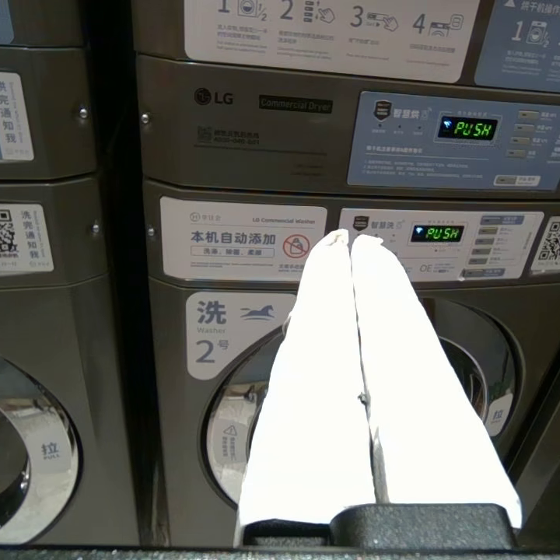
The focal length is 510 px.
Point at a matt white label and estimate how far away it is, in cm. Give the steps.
Location: (369, 37)
Edges: (185, 41), (469, 41)
Apparent size = 469 - 185 = 284 px
Real size ~ 28.5 cm
Depth = focal length * real size / apparent size = 510 * 28.5 / 284 = 51.2 cm
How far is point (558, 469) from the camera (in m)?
1.004
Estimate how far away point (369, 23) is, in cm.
49.3
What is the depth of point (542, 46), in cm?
53.6
